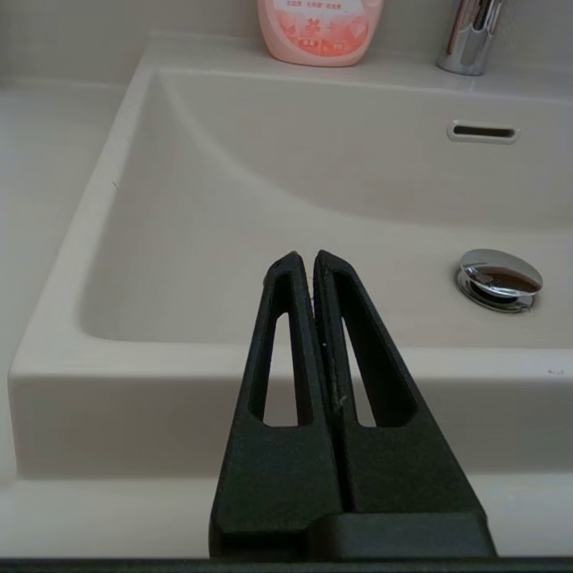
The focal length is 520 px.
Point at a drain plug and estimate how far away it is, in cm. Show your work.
Position in the image: (500, 278)
Edge pixels: (459, 263), (536, 298)
Apparent size = sqrt((536 - 459)**2 + (298 - 263)**2) = 85 px
Physical size ~ 6.8 cm
Depth = focal length * physical size / apparent size = 520 * 6.8 / 85 = 41.6 cm
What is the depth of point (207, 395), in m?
0.167
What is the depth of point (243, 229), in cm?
42.6
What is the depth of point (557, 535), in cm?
18.7
